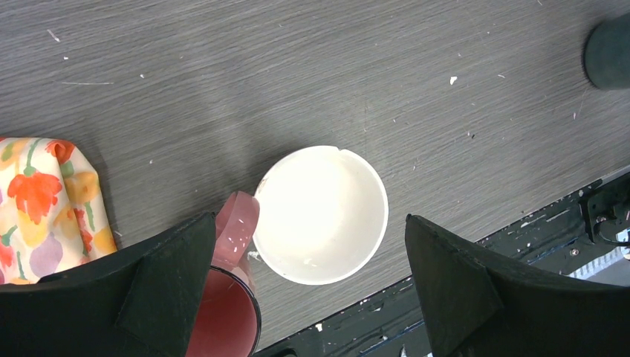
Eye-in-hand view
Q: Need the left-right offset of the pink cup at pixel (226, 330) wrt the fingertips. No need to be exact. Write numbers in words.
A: Six centimetres left
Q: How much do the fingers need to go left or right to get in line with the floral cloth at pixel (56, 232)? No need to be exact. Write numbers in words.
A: Eighteen centimetres left
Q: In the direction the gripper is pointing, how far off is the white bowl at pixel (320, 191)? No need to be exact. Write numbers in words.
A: Eleven centimetres
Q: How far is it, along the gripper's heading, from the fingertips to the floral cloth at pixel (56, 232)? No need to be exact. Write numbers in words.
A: Four centimetres
